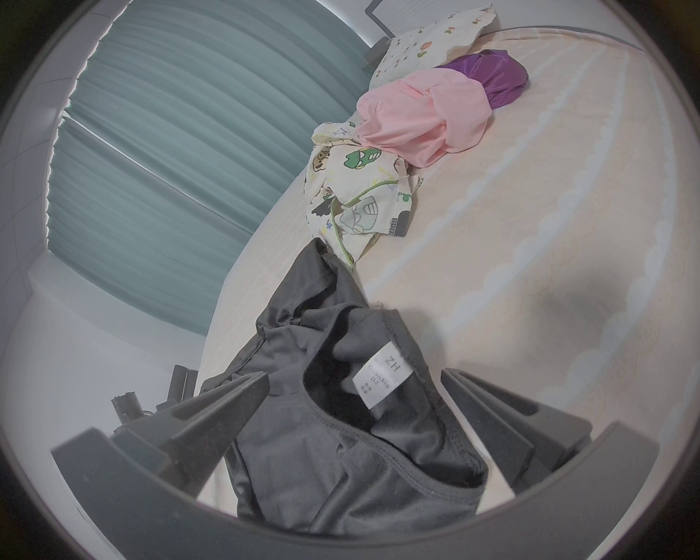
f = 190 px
How much distance separates the camera from the surface at (x=300, y=160)? -> 125.1 cm
How far from the surface at (x=334, y=164) is the surface at (x=416, y=256)? -> 16.2 cm
Which of the surface at (x=230, y=189) and the surface at (x=334, y=164) is at the front, depth-wise? -> The surface at (x=334, y=164)
Depth estimate for the surface at (x=342, y=288), please. -> 20.1 cm
